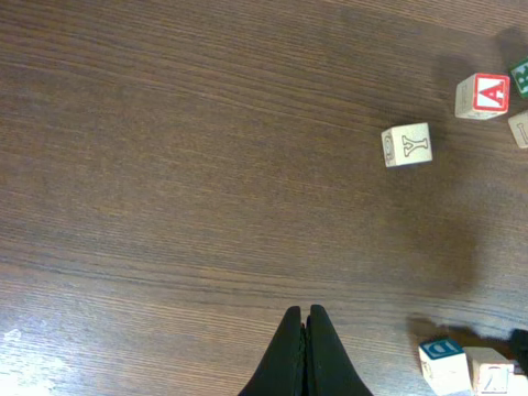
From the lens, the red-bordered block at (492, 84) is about 28.6 centimetres away.
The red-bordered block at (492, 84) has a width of 2.8 centimetres.
